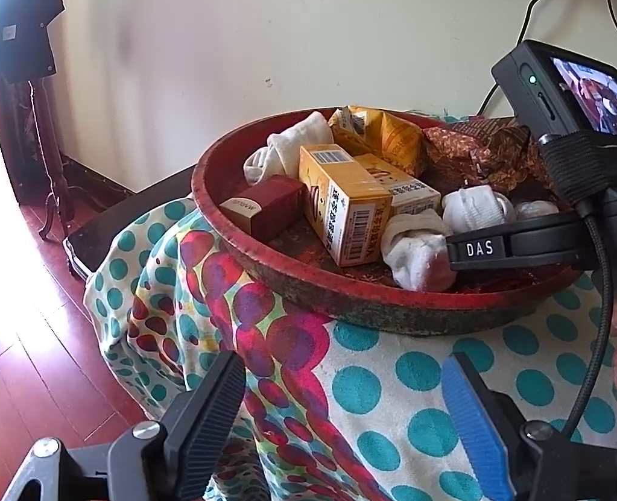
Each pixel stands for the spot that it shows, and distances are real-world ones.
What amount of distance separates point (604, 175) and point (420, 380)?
12.6 centimetres

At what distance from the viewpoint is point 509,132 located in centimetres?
23.2

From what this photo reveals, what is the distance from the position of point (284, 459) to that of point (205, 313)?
0.413ft

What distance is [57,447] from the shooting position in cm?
6.2

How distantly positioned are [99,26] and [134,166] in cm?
56.8

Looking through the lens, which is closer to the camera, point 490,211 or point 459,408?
point 459,408

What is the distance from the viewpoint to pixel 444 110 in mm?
556

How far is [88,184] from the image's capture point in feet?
5.04

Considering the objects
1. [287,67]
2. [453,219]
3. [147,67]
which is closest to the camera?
[453,219]

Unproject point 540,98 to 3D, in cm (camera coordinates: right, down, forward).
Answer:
(9.2, -6.2, 11.9)

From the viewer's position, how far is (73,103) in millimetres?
1411

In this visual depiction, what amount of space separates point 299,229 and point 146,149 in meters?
1.10

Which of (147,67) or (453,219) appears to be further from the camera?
(147,67)

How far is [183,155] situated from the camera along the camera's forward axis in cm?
105.0

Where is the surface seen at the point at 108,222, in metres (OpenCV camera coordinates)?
(-0.326, -0.045, 0.539)

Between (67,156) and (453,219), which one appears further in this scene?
(67,156)

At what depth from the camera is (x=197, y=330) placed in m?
0.27

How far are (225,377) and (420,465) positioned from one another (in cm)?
11.2

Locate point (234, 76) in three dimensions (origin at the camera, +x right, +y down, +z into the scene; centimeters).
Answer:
(-17.9, -40.3, 78.5)

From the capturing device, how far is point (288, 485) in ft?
0.90

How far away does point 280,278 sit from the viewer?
0.19m

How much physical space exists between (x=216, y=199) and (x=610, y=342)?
0.975ft

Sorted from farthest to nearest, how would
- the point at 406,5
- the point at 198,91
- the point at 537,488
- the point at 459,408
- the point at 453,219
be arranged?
1. the point at 198,91
2. the point at 406,5
3. the point at 453,219
4. the point at 459,408
5. the point at 537,488
